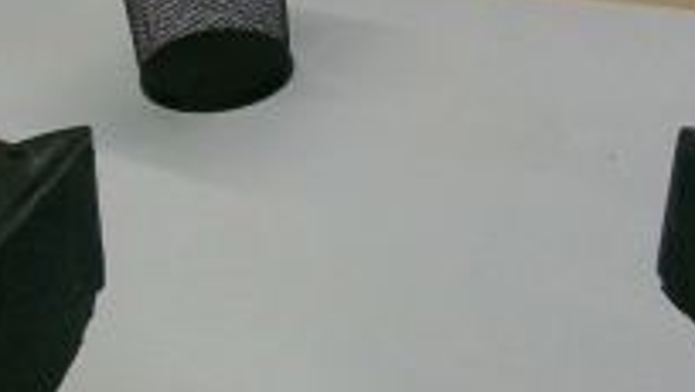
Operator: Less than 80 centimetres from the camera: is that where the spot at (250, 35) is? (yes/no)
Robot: yes
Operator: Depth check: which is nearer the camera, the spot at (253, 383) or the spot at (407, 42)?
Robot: the spot at (253, 383)
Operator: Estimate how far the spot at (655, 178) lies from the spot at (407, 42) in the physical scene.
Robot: 16.2 centimetres
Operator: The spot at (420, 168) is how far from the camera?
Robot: 32.2 centimetres
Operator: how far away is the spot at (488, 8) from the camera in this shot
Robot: 44.6 centimetres
